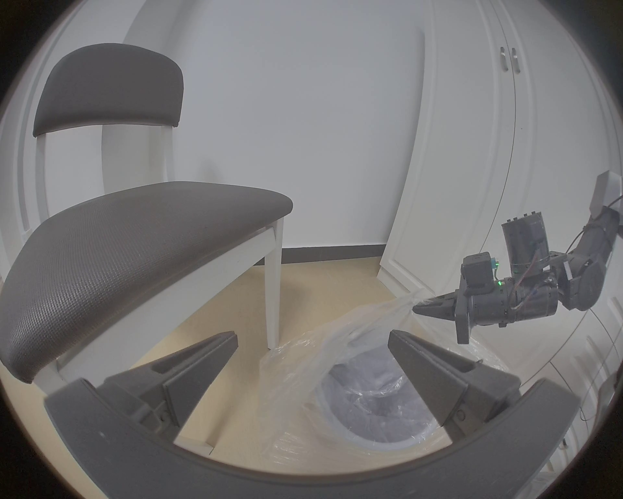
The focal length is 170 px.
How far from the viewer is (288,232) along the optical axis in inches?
32.07

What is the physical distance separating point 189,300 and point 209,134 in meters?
0.66

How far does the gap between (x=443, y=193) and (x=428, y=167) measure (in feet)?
0.42

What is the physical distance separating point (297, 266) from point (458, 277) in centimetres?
72.5

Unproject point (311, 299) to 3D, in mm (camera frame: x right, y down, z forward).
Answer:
(-1, 203, 685)

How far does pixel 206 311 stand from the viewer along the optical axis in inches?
20.78

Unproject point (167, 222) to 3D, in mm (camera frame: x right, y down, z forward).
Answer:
(-123, -24, 115)

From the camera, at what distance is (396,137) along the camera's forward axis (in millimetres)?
735

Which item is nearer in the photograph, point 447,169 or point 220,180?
point 447,169

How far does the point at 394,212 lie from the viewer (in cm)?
97.5

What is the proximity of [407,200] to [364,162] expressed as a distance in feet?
0.95

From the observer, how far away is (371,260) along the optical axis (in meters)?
1.06

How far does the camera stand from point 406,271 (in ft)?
2.24

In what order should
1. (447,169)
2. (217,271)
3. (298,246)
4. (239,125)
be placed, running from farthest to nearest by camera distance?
(298,246) → (239,125) → (447,169) → (217,271)

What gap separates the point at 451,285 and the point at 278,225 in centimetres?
61.0

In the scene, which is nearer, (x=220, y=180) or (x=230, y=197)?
(x=230, y=197)

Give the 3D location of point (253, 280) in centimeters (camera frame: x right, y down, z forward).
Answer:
(-26.3, 13.8, 72.8)

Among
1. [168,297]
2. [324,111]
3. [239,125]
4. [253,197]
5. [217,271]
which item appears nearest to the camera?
[168,297]

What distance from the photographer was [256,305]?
605mm

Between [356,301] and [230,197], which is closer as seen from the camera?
[230,197]

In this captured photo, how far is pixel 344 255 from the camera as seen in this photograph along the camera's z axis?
1.00 metres

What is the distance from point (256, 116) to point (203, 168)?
289 millimetres

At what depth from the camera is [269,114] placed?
533 millimetres
